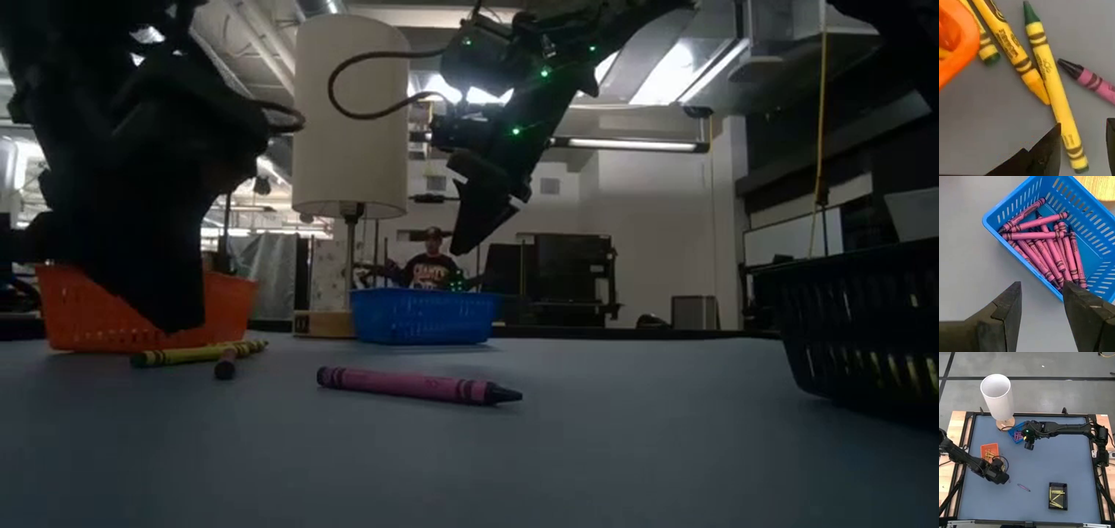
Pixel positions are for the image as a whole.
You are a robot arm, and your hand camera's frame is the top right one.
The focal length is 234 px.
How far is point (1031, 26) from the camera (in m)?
0.12
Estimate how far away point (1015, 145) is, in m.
0.12
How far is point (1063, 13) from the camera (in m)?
0.13
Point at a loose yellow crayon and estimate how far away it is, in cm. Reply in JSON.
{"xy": [1053, 87], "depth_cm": 12.0}
